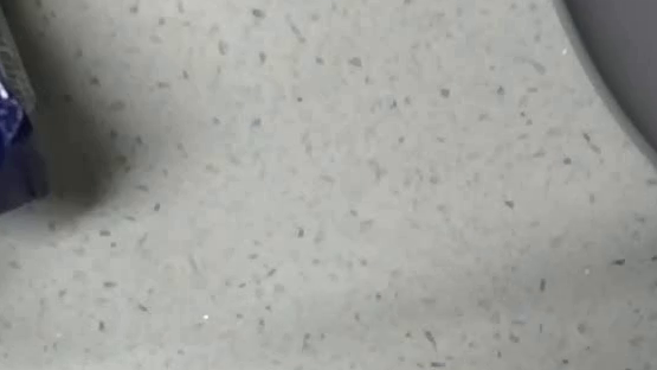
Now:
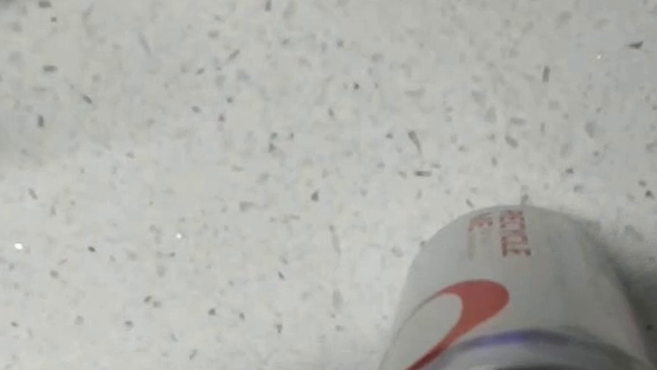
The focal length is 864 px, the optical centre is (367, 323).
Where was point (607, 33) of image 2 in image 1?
[594, 253]
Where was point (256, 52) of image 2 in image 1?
[291, 270]
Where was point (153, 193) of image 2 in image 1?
out of view
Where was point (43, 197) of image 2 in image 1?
out of view
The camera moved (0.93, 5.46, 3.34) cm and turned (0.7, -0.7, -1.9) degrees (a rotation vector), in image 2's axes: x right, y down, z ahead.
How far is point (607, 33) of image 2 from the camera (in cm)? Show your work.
In image 1: (594, 253)
Lens distortion: small
Corrected for the turn = (594, 253) rotated by (-0.7, 0.7, 1.9) degrees = (607, 271)
Disparity in y = 271 - 33 = 238 px
Pixels from centre = 271 - 323 = -52 px
Depth = (focal length · move down - pixels from centre · move ahead) / disparity = (864 · 5.46 - (-52) · 3.34) / 238 = (4717.44 - (-173.68)) / 238 = 4891.12 / 238 = 20.6 cm
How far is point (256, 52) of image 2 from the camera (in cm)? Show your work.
In image 1: (291, 270)
Lens distortion: small
Corrected for the turn = (291, 270) rotated by (-0.7, 0.7, 1.9) degrees = (303, 278)
Disparity in y = 278 - 52 = 226 px
Pixels from centre = 278 - 323 = -45 px
Depth = (focal length · move down - pixels from centre · move ahead) / disparity = (864 · 5.46 - (-45) · 3.34) / 226 = (4717.44 - (-150.3)) / 226 = 4867.74 / 226 = 21.5 cm
